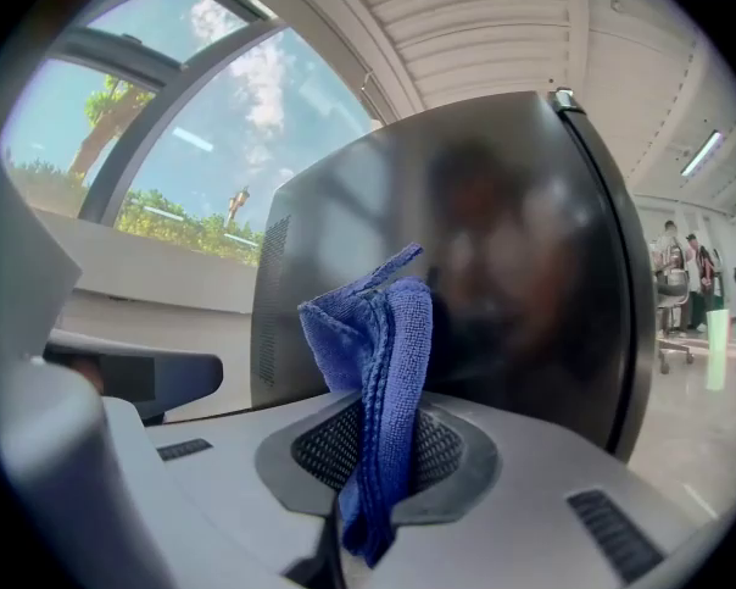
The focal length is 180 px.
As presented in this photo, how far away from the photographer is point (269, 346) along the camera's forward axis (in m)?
0.19

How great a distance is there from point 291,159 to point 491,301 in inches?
49.13

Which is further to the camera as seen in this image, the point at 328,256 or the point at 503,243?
the point at 328,256

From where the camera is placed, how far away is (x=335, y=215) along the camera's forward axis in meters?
0.16

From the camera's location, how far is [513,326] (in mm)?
77

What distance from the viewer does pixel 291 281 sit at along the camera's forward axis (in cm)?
18.2

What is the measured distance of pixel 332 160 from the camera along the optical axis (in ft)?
0.59

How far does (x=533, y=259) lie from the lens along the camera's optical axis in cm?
7.5

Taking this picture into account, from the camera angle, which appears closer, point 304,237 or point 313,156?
point 304,237

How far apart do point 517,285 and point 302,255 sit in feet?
0.58

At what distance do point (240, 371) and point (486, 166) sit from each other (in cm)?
47.6

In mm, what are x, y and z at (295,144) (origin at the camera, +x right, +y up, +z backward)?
(-449, 899, -905)

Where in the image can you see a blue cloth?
(373, 373)

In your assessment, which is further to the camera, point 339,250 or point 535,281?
point 339,250

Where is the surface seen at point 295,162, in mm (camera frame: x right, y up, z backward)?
(-437, 774, -929)

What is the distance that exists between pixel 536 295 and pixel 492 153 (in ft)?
0.32

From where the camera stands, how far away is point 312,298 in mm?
159

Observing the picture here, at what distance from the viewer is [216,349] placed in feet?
0.96
